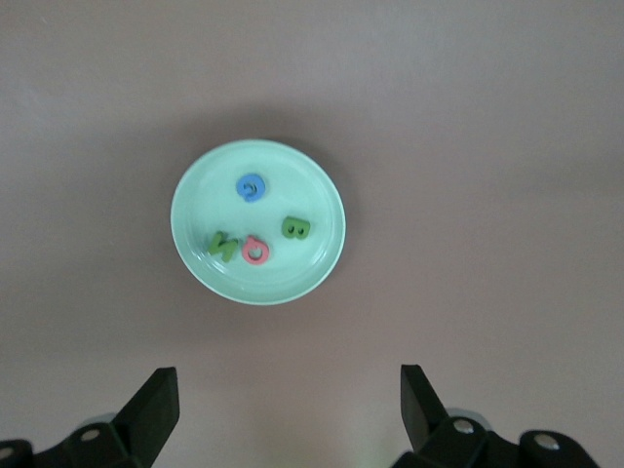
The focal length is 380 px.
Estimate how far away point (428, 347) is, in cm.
51.7
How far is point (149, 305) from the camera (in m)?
0.493
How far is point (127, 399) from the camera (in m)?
0.551
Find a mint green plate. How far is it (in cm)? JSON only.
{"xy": [209, 207], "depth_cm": 44.1}
